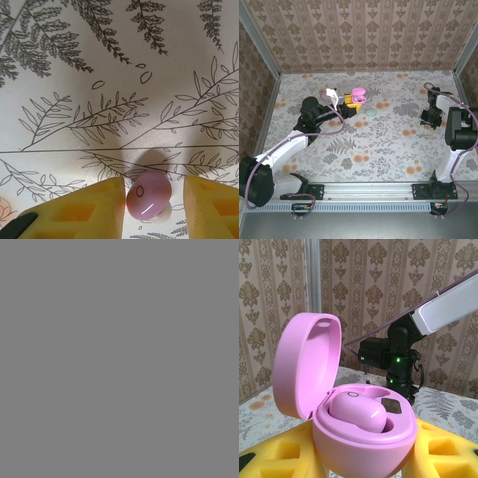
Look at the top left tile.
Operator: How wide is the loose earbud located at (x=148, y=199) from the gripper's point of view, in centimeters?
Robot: 2.1 cm
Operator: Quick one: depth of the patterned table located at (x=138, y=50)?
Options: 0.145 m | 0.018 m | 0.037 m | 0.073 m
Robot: 0.073 m
